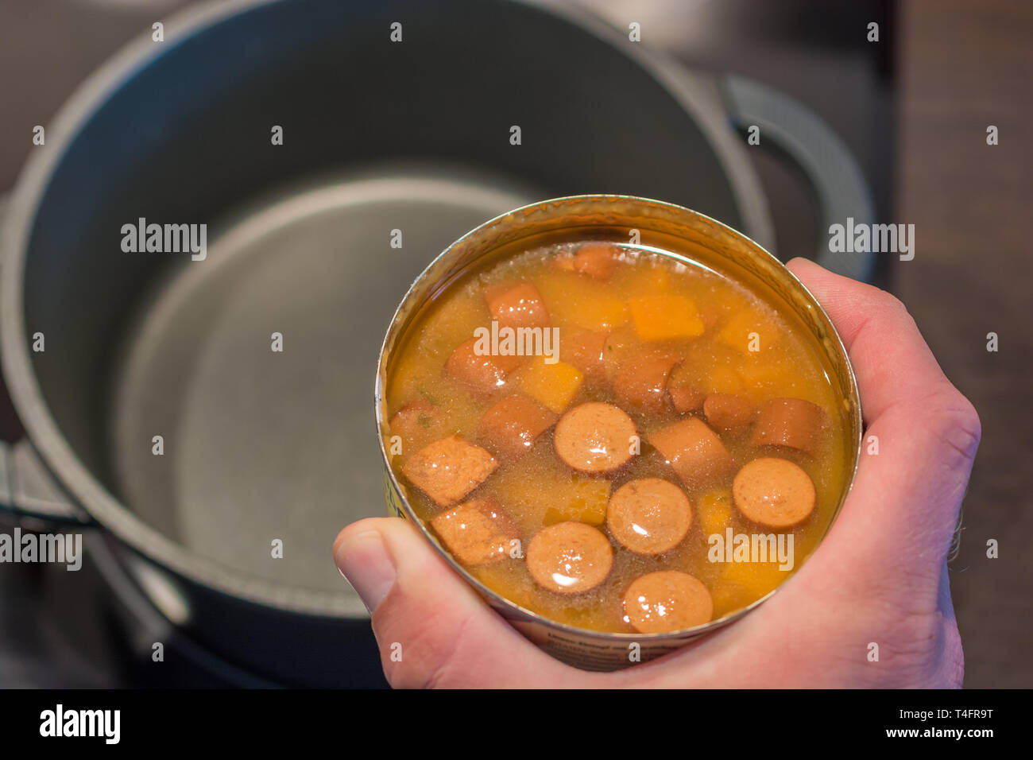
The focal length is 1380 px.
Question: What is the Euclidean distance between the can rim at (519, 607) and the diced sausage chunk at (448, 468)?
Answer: 36 millimetres

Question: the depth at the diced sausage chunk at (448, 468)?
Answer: 287 millimetres

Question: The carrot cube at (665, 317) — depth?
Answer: 306 millimetres

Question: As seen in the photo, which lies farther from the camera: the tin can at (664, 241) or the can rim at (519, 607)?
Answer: the tin can

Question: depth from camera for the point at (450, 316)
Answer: 307 millimetres

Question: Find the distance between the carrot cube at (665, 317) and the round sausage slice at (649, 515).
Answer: 47 millimetres

